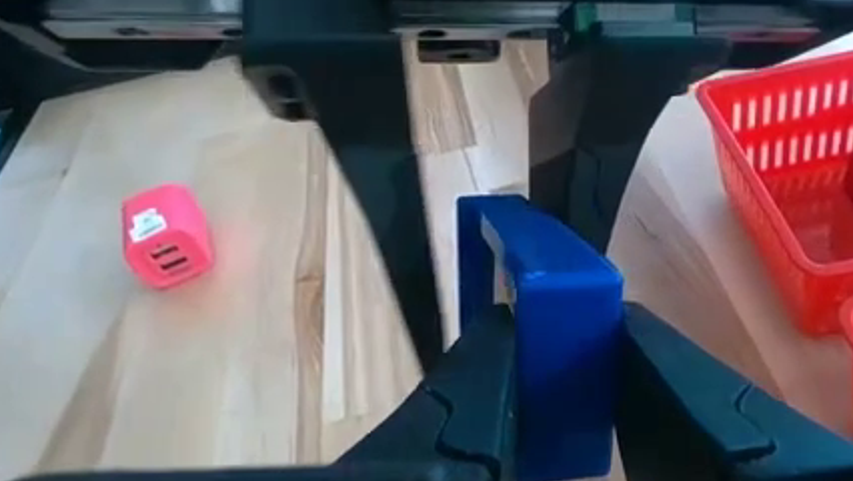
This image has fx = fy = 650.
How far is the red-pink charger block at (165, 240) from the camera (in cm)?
32.8
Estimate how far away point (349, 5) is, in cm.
12.0
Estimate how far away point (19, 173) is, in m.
0.426
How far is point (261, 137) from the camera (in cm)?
41.3
